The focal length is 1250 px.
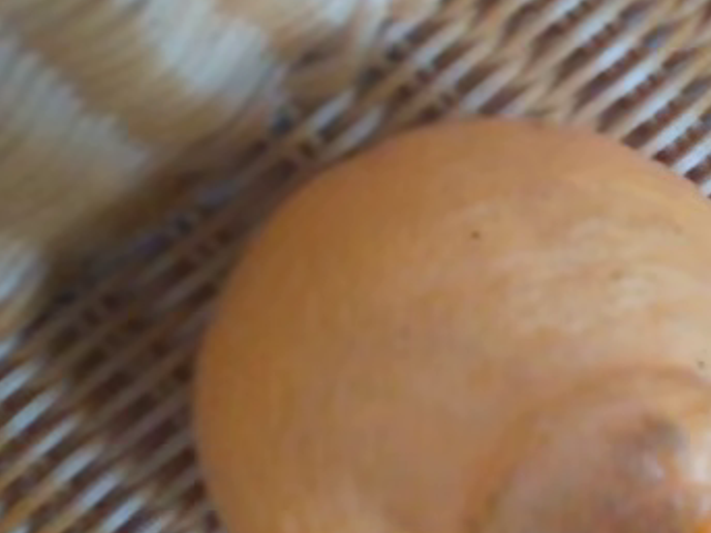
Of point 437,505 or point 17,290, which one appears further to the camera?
point 17,290

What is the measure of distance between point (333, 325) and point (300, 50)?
0.166 feet

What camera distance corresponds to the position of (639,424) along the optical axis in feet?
0.427

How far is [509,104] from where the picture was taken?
205 mm

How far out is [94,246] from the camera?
0.191 metres

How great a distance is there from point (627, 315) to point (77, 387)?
0.094 metres

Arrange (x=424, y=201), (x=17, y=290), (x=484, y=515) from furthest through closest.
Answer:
(x=17, y=290) → (x=424, y=201) → (x=484, y=515)

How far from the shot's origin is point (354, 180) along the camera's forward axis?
0.165 meters

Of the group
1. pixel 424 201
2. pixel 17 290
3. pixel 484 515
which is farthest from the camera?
pixel 17 290

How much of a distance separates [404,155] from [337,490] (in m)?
0.045

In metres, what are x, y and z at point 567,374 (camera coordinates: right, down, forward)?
(0.023, 0.012, 0.137)

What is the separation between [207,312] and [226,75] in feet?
0.144

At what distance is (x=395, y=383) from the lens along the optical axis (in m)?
0.146

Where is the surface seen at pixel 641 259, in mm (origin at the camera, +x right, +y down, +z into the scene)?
(33, -1, 148)

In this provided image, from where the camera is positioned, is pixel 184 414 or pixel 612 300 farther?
pixel 184 414

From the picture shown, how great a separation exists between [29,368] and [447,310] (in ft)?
0.268

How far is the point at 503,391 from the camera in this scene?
0.456ft

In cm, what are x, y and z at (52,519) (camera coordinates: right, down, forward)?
(-4.9, 4.1, 19.9)

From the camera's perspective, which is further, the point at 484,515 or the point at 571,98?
the point at 571,98

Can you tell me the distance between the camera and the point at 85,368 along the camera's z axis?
199mm

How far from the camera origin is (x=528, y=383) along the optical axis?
0.138 m

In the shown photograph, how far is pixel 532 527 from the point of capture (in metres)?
0.131

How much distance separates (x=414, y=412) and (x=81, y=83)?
5.5 centimetres
